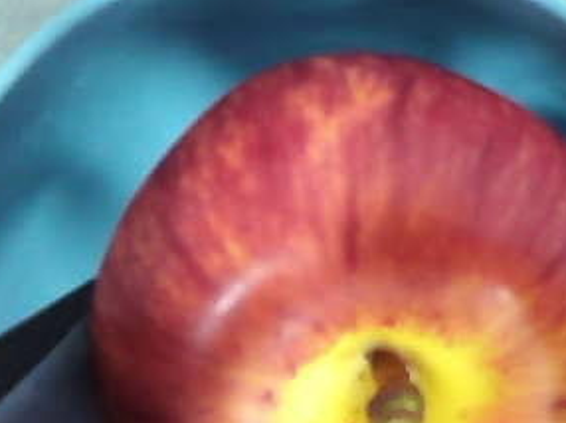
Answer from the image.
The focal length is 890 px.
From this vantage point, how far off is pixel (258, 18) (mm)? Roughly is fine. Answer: 148
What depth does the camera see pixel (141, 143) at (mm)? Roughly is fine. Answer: 167
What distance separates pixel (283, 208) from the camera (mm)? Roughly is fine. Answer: 93
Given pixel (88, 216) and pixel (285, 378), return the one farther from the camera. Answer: pixel (88, 216)
